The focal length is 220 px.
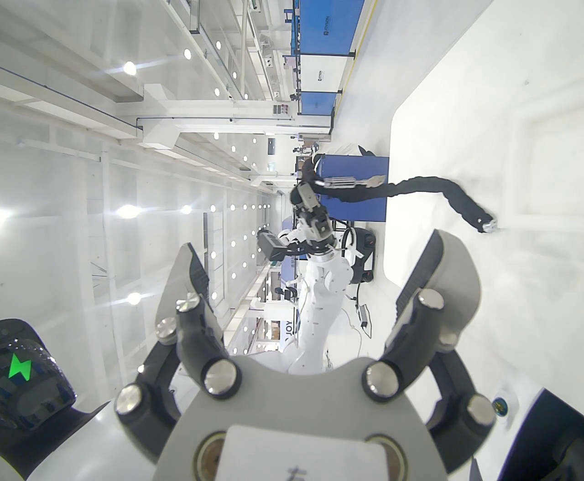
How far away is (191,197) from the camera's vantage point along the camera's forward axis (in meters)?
5.028

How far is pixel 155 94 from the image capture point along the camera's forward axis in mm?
3784

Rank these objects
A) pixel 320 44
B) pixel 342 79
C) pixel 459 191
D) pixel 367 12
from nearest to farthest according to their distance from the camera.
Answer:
pixel 459 191
pixel 367 12
pixel 320 44
pixel 342 79

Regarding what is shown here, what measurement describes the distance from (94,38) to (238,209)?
4.634 m

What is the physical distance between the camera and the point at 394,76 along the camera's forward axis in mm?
2249

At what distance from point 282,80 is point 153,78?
11.535 ft

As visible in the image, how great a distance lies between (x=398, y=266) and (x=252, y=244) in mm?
6521

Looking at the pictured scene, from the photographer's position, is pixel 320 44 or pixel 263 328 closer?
pixel 320 44

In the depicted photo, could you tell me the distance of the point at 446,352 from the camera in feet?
0.254

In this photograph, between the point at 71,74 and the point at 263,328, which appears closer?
the point at 71,74

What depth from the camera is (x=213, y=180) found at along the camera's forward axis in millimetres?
5812

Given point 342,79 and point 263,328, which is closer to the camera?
point 342,79

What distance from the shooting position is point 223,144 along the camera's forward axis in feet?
18.755

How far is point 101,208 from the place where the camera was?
123.67 inches

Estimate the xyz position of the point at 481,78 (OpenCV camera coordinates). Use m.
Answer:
(0.338, -0.285, 0.382)

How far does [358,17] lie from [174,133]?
3.649 m

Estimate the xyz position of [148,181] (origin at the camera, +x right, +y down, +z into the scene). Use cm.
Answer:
(-276.4, -96.0, 395.8)

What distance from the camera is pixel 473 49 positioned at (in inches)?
15.54

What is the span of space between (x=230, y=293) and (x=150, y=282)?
8.191 ft

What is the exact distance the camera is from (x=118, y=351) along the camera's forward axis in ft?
10.435

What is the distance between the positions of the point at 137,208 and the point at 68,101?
1.761 m

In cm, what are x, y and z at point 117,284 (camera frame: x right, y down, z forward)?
(-280.5, 80.7, 326.0)

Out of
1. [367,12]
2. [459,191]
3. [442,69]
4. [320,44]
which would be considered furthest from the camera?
[320,44]
